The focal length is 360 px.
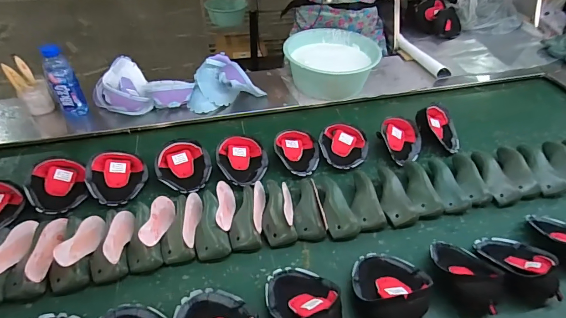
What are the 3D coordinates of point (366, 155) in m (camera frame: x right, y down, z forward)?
(0.230, -0.009, 0.986)

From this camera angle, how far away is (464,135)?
42.99 inches

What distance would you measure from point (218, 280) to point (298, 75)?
738 millimetres

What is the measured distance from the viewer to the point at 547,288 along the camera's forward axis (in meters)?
0.673

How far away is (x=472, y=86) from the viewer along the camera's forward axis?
4.291ft

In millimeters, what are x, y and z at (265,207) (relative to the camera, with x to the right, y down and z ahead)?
(-39, 111, 823)

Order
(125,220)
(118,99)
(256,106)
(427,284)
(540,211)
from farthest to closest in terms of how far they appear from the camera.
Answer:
(256,106), (118,99), (540,211), (125,220), (427,284)

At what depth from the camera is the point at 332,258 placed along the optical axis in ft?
2.473

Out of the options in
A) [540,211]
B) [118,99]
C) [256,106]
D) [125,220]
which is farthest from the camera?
[256,106]

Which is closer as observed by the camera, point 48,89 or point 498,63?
point 48,89

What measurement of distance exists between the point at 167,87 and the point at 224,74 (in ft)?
0.644

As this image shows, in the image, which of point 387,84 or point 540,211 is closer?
point 540,211

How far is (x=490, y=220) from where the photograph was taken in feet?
2.787

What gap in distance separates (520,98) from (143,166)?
4.343 feet

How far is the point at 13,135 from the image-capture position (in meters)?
1.069

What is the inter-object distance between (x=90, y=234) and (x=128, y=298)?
6.59 inches

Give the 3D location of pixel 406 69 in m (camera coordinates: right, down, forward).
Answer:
(0.473, -0.345, 1.374)

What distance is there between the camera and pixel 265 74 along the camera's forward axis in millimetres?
1295

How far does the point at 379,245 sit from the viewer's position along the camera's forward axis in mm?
782

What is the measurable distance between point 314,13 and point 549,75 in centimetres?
93.4

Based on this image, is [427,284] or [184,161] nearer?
[427,284]

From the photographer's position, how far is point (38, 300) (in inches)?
26.58

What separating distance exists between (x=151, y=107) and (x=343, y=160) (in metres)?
0.601
